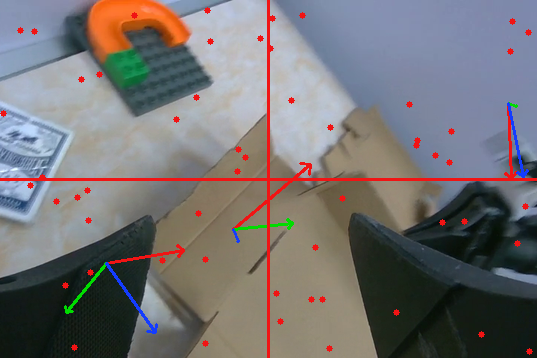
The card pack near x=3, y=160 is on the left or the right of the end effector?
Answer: left
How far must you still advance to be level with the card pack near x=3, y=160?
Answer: 3.6 in
